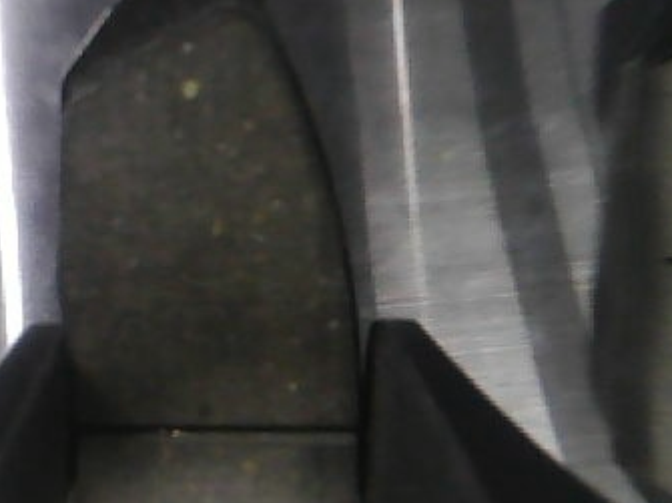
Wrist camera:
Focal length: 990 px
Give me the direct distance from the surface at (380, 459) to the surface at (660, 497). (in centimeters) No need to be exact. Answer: approximately 12 centimetres
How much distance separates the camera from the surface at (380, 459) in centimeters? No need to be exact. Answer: approximately 11 centimetres
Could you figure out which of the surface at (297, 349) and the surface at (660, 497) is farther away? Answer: the surface at (660, 497)
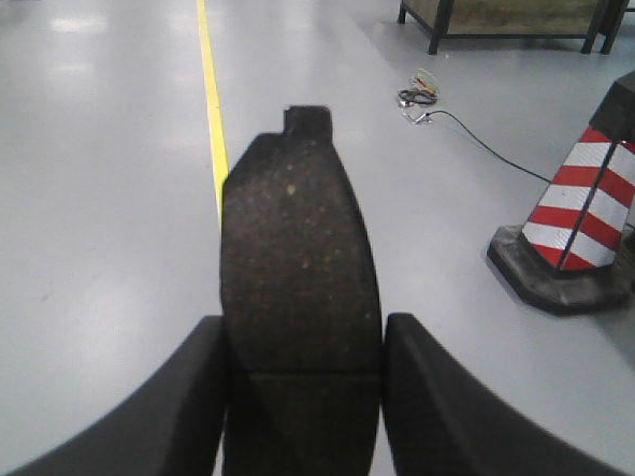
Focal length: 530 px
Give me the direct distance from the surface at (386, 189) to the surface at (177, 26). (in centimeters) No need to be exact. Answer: approximately 213 centimetres
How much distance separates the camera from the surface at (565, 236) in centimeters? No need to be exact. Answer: approximately 154 centimetres
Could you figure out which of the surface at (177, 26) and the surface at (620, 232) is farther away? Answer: the surface at (177, 26)
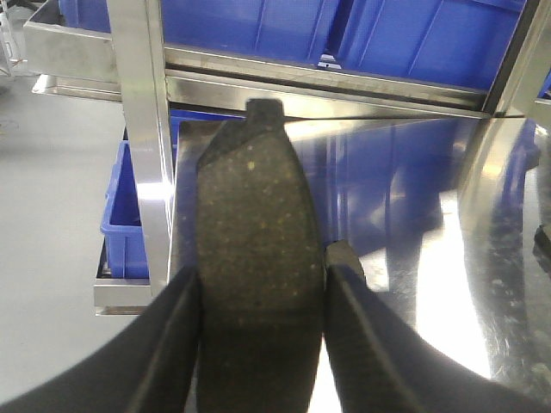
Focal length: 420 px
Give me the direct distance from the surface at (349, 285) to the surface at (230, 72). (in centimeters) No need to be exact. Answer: approximately 63 centimetres
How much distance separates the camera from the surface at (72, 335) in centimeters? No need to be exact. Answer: approximately 125 centimetres
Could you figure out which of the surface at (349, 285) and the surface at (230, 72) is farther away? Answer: the surface at (230, 72)
